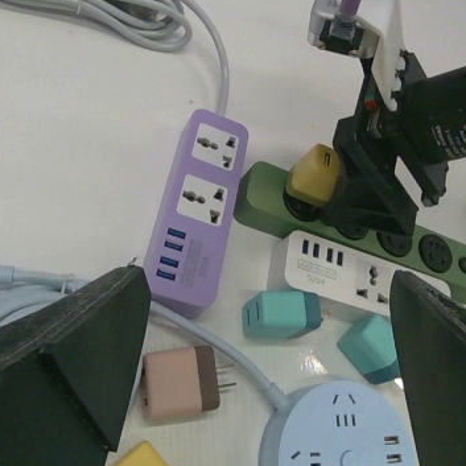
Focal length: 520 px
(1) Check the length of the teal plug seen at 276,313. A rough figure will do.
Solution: 2 inches.
